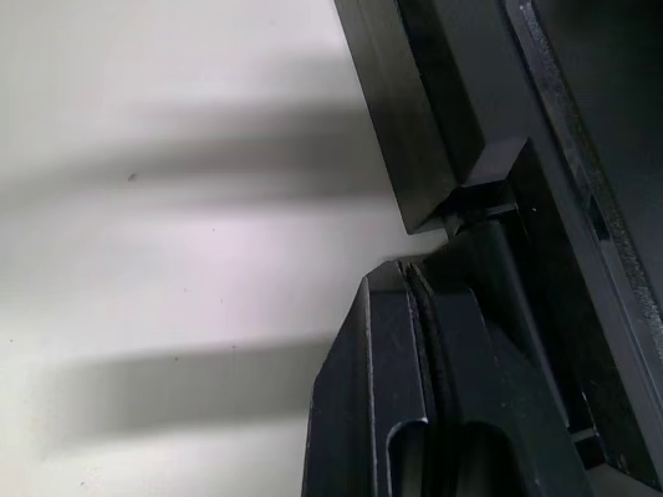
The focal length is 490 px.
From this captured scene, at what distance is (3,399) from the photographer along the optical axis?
0.09 meters

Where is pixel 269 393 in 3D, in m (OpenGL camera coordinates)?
(-0.012, -0.028, -0.095)

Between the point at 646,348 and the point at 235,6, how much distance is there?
0.11 meters

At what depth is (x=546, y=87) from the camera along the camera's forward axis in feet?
0.26

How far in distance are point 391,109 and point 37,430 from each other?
0.09 meters

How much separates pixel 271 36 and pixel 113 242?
5.9 cm

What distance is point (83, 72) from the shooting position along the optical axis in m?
0.10

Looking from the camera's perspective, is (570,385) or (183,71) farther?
(183,71)

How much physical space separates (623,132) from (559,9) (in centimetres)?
2.5

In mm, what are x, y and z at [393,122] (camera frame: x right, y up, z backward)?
(12, 25, -97)

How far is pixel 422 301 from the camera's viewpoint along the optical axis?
0.08 m

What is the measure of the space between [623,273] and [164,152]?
88mm

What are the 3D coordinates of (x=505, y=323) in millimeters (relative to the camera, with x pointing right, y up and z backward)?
(27, -12, -77)

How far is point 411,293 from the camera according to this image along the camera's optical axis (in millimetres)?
79

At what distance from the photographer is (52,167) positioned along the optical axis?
3.88 inches

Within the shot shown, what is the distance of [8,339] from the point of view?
0.298 feet

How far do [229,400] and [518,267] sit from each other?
0.06 m

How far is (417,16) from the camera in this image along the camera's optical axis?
82 mm

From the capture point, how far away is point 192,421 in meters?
0.09

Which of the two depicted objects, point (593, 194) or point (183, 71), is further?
point (183, 71)
